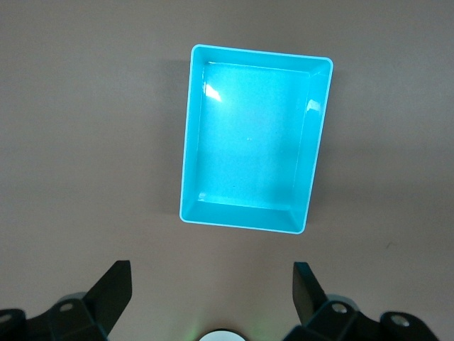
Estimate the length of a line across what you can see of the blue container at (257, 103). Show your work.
Actual span: about 32.3 cm
Edge pixels: (244, 227), (262, 52)
Span in the image = sqrt((262 - 244)^2 + (227 - 52)^2) = 176 px
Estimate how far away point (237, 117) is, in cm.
58.7
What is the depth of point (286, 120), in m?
0.586
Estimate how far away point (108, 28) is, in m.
0.552
